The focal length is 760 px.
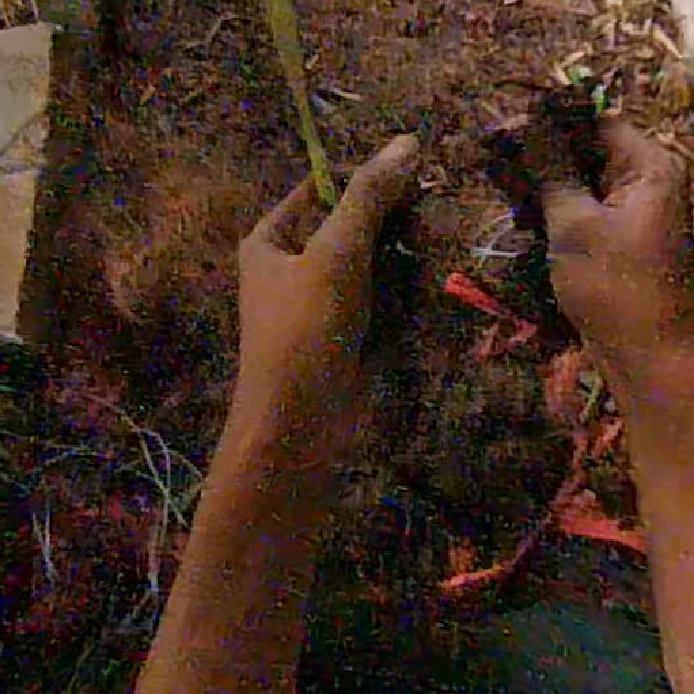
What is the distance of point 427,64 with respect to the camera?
106.1 centimetres

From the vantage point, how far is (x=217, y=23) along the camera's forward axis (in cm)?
97.9

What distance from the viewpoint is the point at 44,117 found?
740mm

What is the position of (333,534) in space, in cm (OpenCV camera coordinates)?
(-1.0, 8.9, 37.5)

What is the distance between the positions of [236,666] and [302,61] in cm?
84.4

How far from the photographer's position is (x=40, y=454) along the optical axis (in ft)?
2.037

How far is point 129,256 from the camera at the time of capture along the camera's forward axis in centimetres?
72.7

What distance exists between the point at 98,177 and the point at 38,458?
0.293 meters

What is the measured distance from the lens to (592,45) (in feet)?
3.520

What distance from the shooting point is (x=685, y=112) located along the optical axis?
3.343 ft

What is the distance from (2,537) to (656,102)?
92.0cm

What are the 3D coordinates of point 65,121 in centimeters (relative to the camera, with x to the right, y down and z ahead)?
(-29.7, -23.7, 74.7)

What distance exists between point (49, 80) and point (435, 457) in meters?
0.613

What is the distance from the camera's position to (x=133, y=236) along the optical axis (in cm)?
73.4

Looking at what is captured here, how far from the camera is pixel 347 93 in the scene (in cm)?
99.2

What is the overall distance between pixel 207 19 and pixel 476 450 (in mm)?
807

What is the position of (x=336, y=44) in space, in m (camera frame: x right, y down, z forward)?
(-0.023, -0.423, 1.042)
